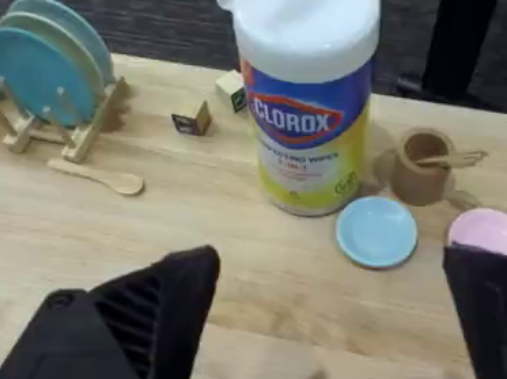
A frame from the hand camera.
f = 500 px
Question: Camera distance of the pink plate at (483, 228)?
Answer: 49.7 centimetres

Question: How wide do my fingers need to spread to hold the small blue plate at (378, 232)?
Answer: 7.8 centimetres

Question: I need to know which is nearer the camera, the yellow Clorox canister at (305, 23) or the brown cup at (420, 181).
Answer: the yellow Clorox canister

